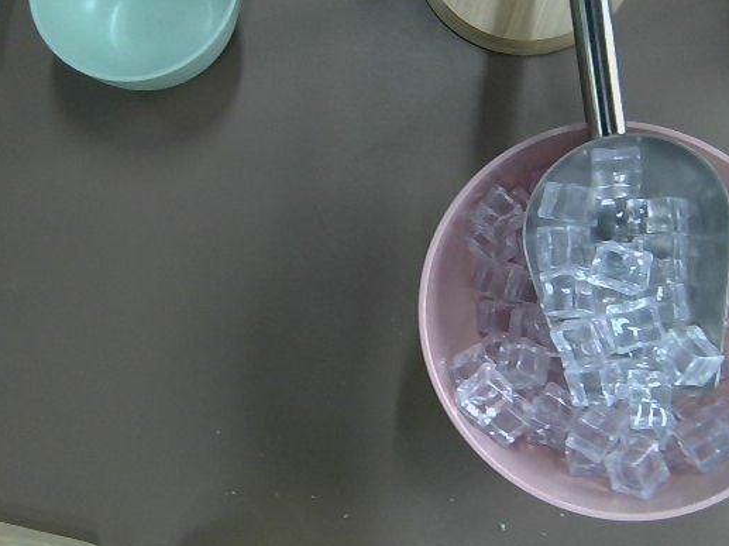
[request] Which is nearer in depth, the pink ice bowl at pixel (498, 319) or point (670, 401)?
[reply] point (670, 401)
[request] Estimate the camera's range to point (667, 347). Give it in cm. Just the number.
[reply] 33.3
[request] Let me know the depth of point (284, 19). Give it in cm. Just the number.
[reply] 46.0
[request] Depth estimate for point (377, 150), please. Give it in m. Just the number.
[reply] 0.444
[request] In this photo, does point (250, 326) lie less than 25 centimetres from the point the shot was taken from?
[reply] no
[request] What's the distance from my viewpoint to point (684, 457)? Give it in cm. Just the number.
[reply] 34.2
